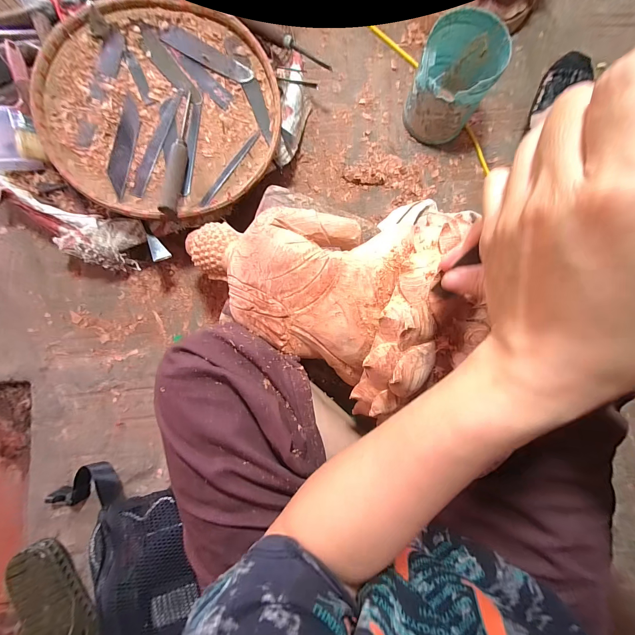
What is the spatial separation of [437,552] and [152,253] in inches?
18.36

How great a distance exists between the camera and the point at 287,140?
0.42 meters

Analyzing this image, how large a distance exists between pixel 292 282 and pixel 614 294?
234 millimetres

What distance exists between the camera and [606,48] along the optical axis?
549 millimetres

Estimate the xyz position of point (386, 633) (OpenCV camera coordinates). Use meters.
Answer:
(0.042, 0.190, 0.178)

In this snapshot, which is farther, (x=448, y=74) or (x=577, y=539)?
(x=448, y=74)

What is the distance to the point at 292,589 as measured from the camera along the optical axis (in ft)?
0.54

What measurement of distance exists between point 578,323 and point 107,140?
0.51 m

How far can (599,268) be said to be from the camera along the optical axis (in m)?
0.10

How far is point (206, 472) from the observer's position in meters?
0.26

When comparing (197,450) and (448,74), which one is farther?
(448,74)

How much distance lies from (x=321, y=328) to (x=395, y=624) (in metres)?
0.21

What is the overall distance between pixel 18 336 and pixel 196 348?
0.39m

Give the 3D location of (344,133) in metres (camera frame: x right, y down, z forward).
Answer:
(0.046, -0.313, 0.503)

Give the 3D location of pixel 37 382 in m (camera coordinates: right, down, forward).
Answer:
(-0.424, 0.099, 0.447)

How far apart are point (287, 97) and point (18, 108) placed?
360mm

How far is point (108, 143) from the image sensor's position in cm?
38.2

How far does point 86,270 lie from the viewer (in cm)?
47.4

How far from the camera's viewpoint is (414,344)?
0.23m

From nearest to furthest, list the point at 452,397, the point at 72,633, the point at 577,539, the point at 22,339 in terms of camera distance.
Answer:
the point at 452,397 → the point at 577,539 → the point at 72,633 → the point at 22,339

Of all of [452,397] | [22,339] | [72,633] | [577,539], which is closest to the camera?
[452,397]

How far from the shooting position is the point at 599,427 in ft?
0.75
